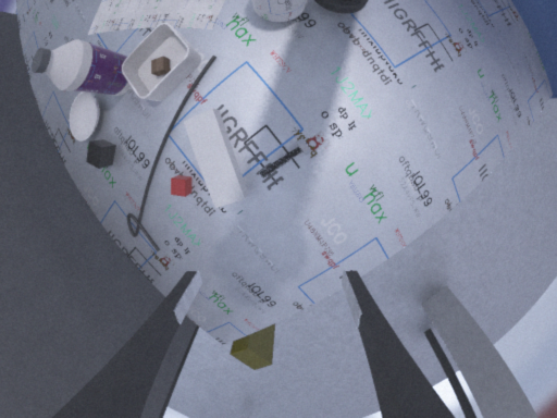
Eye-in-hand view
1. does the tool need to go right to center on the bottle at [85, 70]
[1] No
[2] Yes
[1] No
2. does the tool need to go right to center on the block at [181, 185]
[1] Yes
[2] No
[2] No
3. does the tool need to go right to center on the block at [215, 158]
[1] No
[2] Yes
[1] No
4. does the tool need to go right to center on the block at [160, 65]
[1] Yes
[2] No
[2] No
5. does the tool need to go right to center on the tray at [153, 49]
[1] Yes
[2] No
[2] No
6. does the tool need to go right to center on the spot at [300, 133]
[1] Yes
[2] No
[1] Yes
